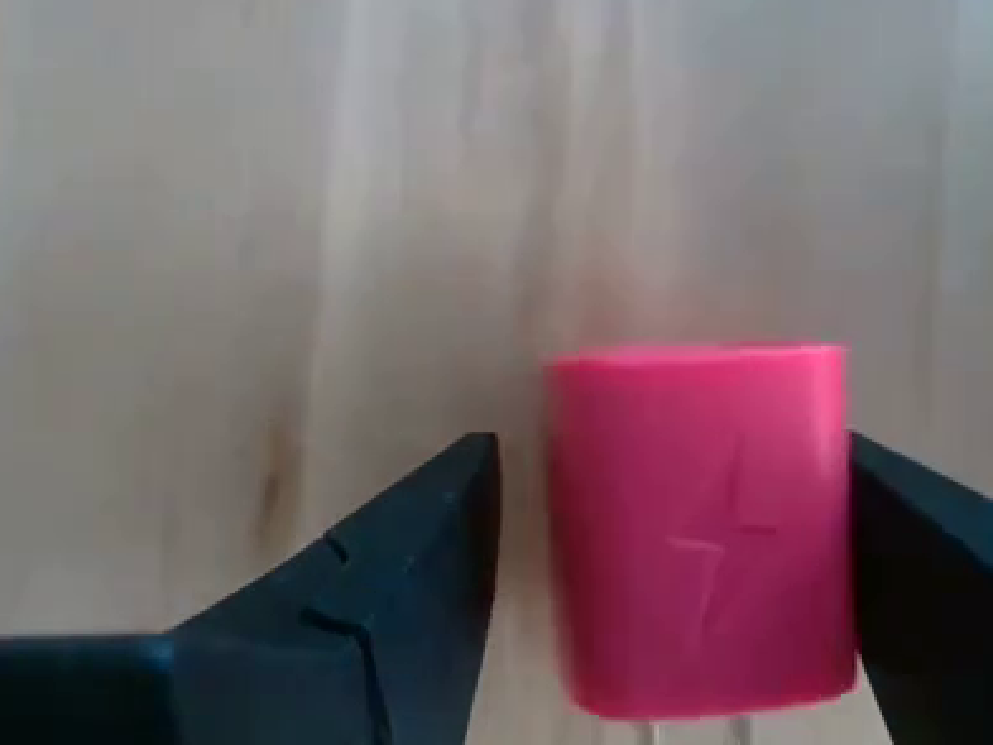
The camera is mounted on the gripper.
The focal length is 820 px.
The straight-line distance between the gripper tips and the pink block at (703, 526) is 26 millimetres.
